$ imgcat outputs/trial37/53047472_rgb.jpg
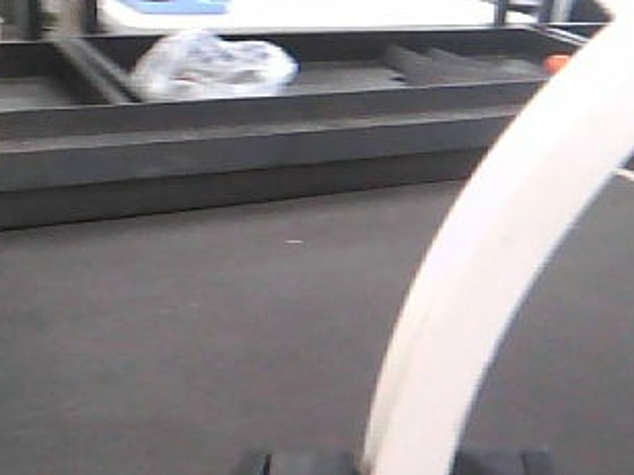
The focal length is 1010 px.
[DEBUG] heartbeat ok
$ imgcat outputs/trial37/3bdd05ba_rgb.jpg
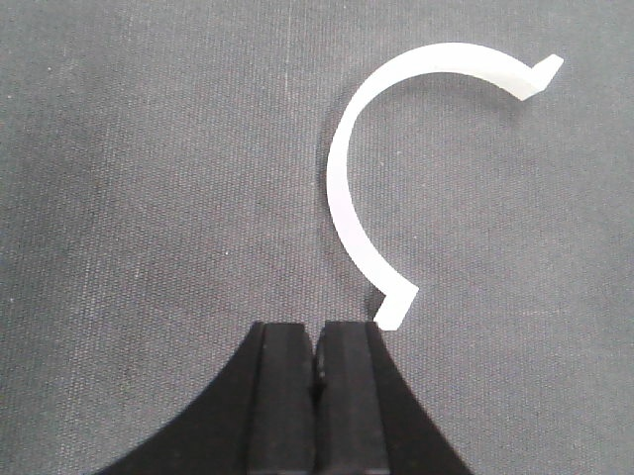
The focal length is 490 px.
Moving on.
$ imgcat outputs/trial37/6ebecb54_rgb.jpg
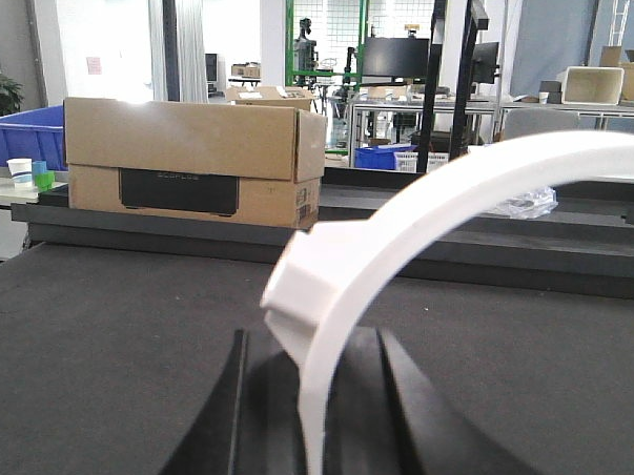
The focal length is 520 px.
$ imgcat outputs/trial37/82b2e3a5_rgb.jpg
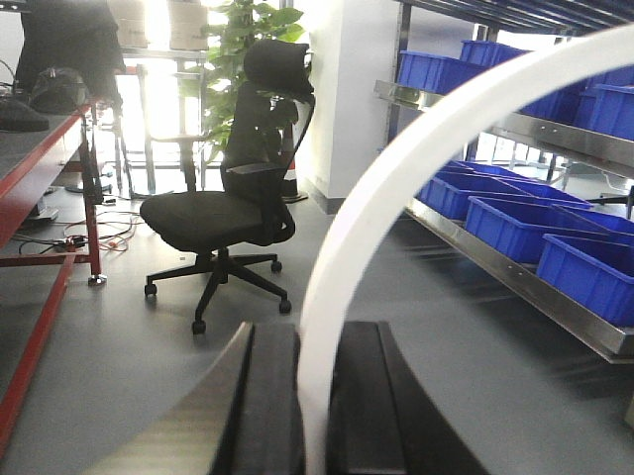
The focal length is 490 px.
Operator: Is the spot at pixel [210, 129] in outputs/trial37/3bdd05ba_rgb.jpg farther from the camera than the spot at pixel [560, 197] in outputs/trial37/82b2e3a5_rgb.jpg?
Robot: No.
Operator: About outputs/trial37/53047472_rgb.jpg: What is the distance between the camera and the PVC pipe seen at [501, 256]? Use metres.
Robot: 0.099
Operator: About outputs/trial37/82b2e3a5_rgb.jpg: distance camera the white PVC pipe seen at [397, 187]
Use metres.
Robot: 0.086
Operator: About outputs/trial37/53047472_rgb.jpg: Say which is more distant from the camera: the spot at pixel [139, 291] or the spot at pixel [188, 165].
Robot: spot at pixel [188, 165]
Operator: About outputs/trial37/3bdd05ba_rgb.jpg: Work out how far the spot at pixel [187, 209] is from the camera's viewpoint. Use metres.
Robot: 0.266
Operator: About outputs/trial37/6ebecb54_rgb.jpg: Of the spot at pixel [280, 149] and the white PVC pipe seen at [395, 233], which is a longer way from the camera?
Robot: spot at pixel [280, 149]
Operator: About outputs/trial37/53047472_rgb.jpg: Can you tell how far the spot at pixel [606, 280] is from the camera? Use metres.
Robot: 0.952
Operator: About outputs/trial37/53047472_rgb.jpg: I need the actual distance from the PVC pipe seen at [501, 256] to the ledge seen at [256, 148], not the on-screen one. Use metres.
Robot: 1.006
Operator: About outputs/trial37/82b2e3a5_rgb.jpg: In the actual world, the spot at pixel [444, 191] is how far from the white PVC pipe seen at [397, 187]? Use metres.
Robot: 2.312
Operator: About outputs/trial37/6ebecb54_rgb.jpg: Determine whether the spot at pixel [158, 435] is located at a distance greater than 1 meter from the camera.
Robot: No.
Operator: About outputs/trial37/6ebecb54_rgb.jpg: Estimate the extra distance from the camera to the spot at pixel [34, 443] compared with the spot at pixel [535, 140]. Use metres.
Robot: 0.445
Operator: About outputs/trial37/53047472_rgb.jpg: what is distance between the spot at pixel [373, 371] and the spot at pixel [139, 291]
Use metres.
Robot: 0.225
